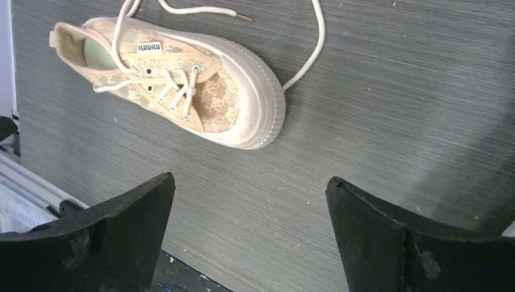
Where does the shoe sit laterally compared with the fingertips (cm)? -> left: 5.9 cm
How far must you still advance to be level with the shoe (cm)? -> 13.3 cm
